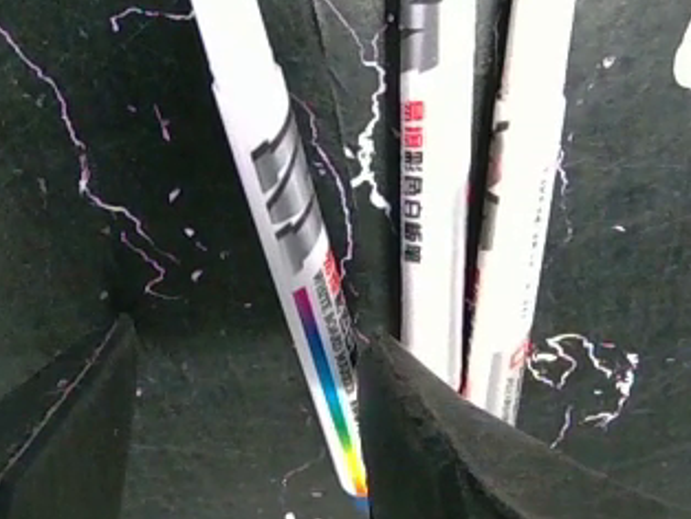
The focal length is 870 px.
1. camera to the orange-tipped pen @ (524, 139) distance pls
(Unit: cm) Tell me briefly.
I'd say 13.0 cm.
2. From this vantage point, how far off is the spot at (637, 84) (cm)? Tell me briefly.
The depth is 13.8 cm.
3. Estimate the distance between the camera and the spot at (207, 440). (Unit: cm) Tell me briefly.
17.0 cm.
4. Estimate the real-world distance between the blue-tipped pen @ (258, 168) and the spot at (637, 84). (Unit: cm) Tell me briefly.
I'd say 6.1 cm.
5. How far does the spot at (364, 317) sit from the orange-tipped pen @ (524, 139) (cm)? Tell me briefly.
4.6 cm or so.
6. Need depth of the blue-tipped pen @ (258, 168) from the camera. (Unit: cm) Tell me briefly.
I'd estimate 12.3 cm.
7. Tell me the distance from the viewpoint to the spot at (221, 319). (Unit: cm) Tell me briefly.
About 15.2 cm.
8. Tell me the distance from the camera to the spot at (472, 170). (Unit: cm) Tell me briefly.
That's 14.0 cm.
